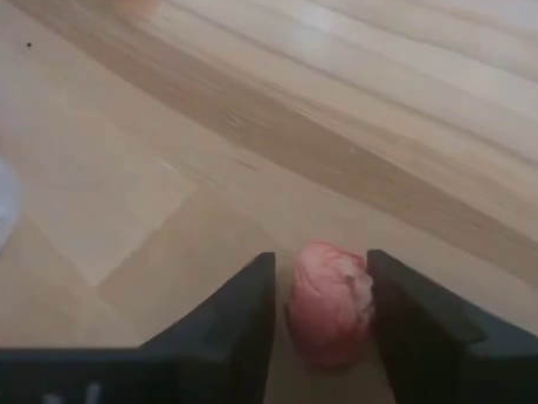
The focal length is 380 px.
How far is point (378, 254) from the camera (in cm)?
10.3
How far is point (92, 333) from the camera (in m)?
0.10
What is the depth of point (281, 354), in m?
0.10
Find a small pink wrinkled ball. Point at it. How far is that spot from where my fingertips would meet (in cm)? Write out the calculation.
Where the fingertips would meet: at (326, 264), depth ≈ 10.9 cm
Small pink wrinkled ball: at (330, 306), depth ≈ 8.9 cm
Forward = object depth − fingertip depth = 8.9 − 10.9 = -2.0 cm
Right of the fingertips ≈ -0.1 cm
Down from the fingertips ≈ 0.6 cm
Distance = √(forward² + right² + down²) = √((-2.0)² + (-0.1)² + 0.6²) = 2.1 cm
